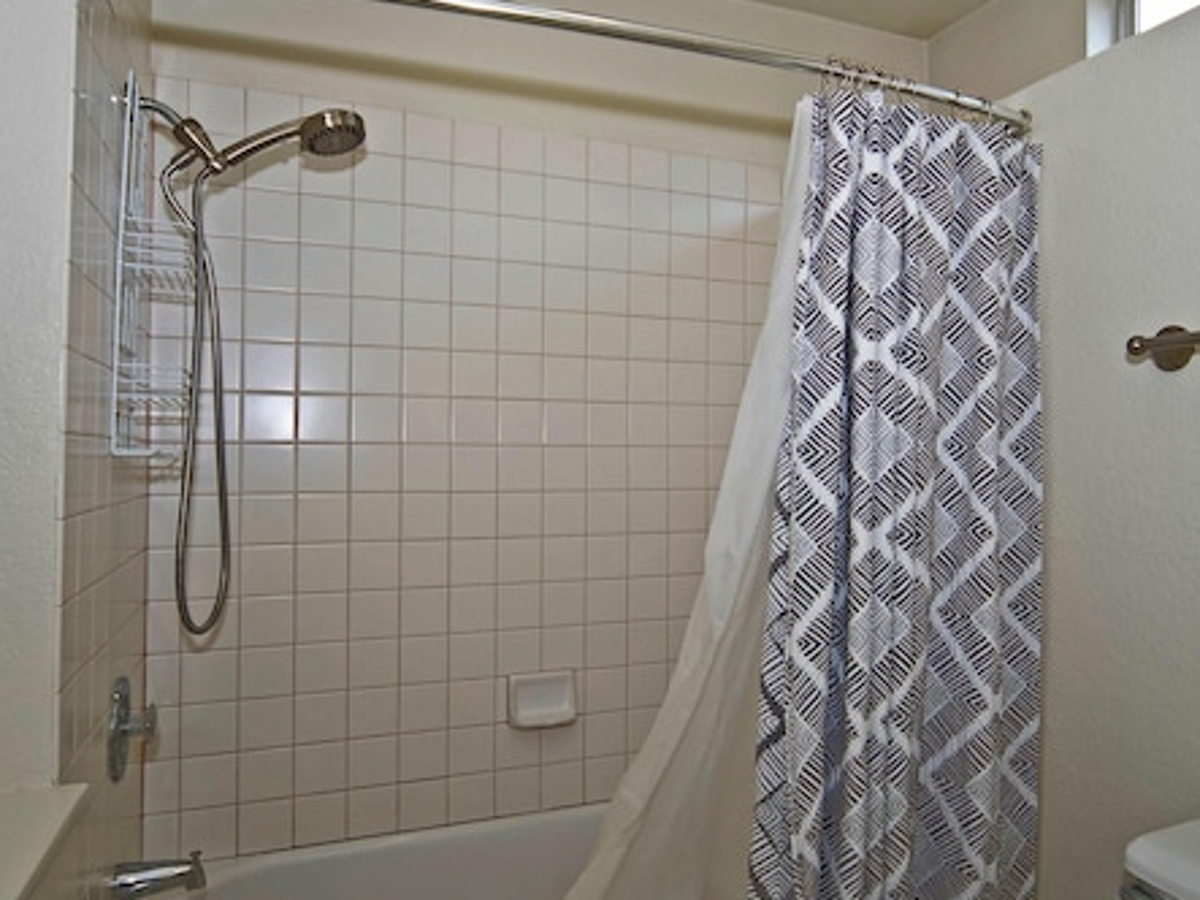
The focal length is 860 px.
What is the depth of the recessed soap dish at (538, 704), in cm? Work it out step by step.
Endpoints: (507, 701), (577, 701)
Actual size ≈ 16.6 cm
Size in the image = 577 − 507 = 70 px
Distance = focal length × actual size / size in the image = 860 × 16.6 / 70 = 203.9 cm
